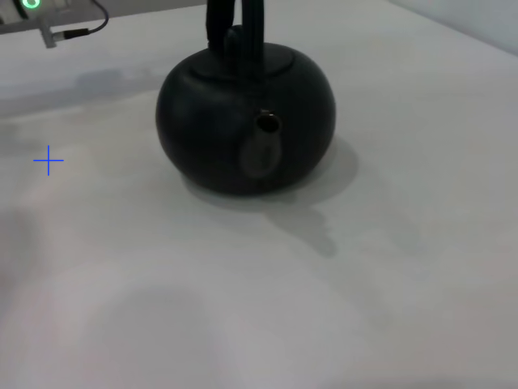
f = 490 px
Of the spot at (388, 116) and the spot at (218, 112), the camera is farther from the spot at (388, 116).
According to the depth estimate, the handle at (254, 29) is 29.4 cm from the camera.
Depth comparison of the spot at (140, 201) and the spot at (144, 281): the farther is the spot at (140, 201).
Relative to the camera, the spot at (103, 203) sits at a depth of 36.4 cm.
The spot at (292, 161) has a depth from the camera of 32.7 cm.
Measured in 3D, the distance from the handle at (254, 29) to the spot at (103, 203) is 16.9 cm.
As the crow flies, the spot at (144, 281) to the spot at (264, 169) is 10.0 cm.
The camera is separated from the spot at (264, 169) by 30.3 cm.
